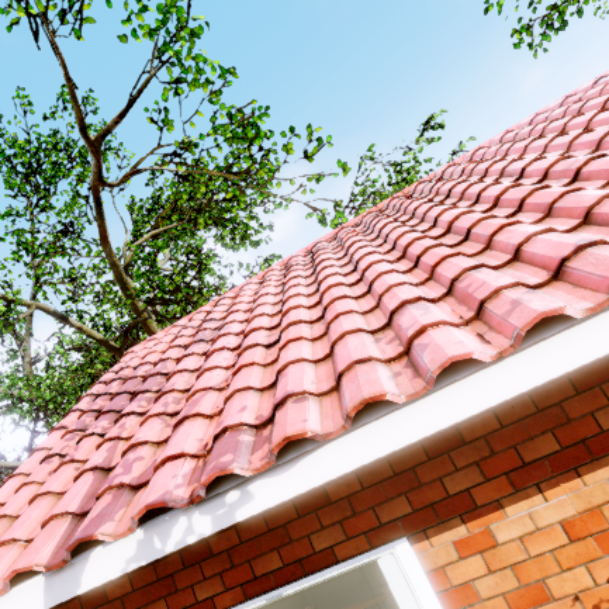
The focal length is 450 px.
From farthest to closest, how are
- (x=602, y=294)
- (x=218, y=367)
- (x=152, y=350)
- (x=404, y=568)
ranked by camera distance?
(x=152, y=350)
(x=218, y=367)
(x=404, y=568)
(x=602, y=294)

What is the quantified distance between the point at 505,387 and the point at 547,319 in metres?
0.47

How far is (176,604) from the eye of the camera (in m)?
3.24

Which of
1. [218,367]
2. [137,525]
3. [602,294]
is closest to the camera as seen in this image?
[602,294]

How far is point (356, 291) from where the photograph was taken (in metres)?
4.63

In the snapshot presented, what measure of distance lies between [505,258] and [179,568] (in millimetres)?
3383

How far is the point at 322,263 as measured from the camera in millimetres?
6148

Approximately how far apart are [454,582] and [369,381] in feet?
4.75

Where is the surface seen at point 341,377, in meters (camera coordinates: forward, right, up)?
(3.02, 0.23, -0.50)

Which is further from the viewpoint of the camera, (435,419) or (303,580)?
(303,580)

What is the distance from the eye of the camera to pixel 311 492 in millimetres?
3173

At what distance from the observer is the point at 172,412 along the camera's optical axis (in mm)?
4233

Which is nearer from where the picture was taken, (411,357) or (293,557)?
(411,357)

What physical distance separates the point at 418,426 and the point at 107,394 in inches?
204

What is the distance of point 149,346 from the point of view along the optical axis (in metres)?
8.12

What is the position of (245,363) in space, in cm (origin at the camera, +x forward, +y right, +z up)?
(410, -56, -56)

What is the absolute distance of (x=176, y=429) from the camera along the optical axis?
3659mm

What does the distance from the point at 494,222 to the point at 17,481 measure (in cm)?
564

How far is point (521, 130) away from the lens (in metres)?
7.25

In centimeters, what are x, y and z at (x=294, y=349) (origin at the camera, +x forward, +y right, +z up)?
(382, -10, -39)

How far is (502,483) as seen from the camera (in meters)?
2.92

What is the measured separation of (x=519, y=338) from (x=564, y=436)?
3.07 ft

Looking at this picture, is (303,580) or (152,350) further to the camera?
(152,350)
